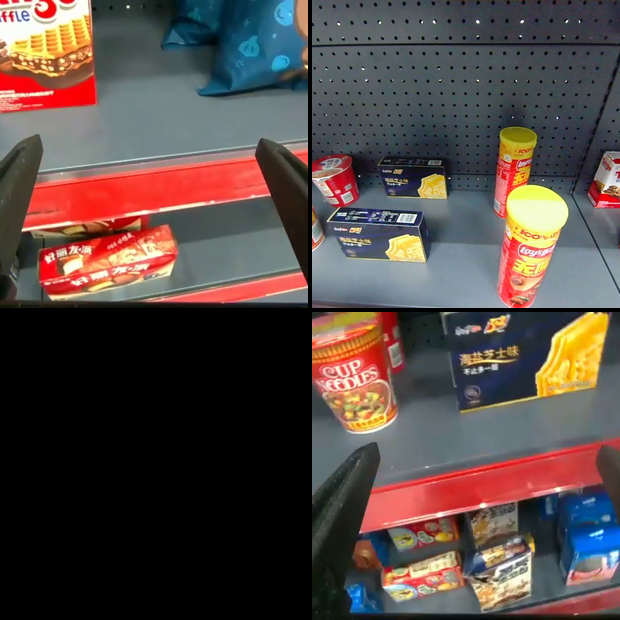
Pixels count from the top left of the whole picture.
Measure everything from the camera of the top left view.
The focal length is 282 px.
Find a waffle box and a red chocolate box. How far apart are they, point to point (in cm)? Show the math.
Waffle box: pixel (34, 51), depth ≈ 23.4 cm
Red chocolate box: pixel (106, 256), depth ≈ 48.0 cm
Difference in the image plane ≈ 26.7 cm
Depth difference = 48.0 - 23.4 = 24.6 cm
Straight-line distance = √(difference in the image plane² + depth difference²) = √(26.7² + 24.6²) = 36.3 cm
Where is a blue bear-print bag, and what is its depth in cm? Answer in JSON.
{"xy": [295, 43], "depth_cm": 24.6}
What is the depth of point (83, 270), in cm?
46.7
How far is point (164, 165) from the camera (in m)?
0.23
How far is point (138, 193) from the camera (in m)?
0.23
